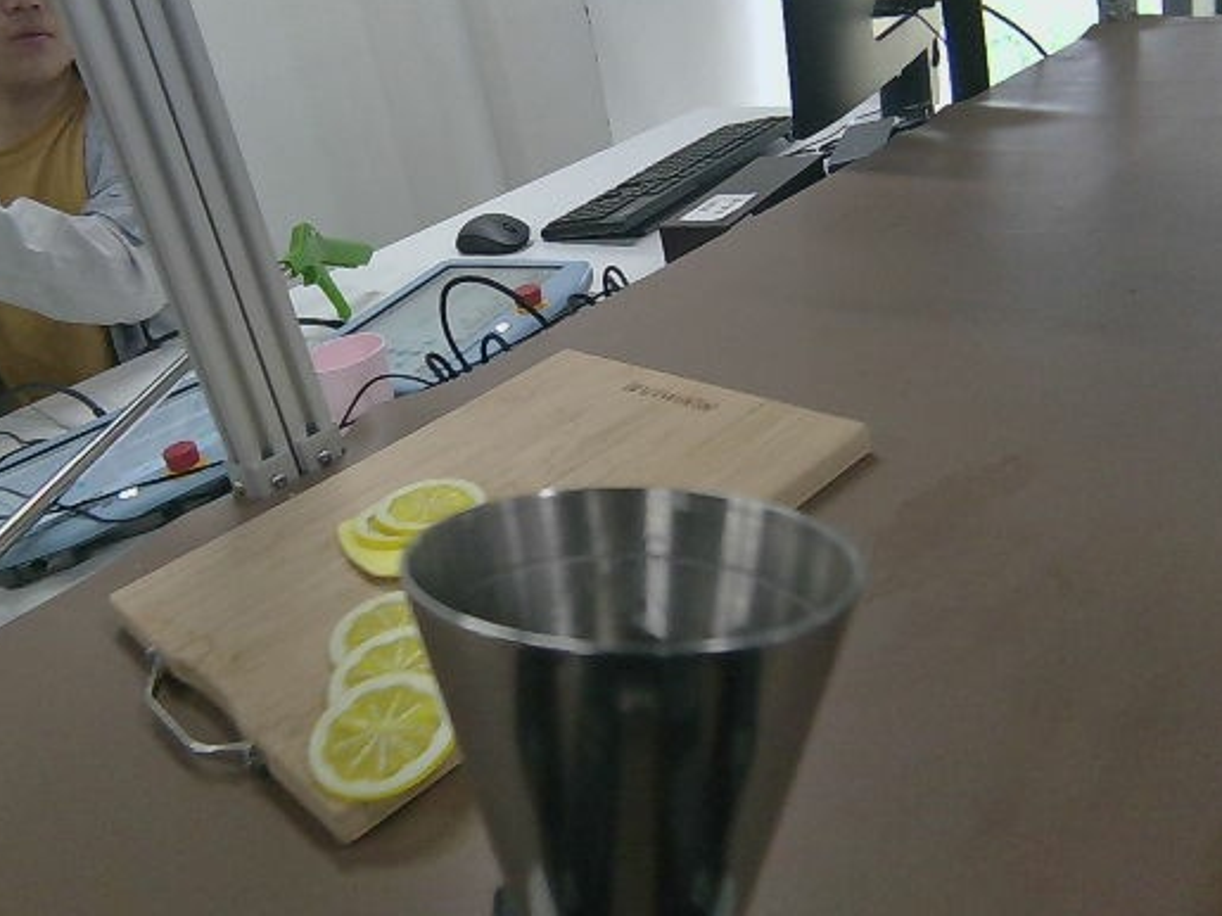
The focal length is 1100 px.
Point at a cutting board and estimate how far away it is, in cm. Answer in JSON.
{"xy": [238, 618], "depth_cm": 52.5}
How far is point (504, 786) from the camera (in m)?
0.138
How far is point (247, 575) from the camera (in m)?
0.562
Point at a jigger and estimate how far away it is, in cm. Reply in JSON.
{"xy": [651, 696], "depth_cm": 12.6}
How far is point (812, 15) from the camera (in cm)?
104.5
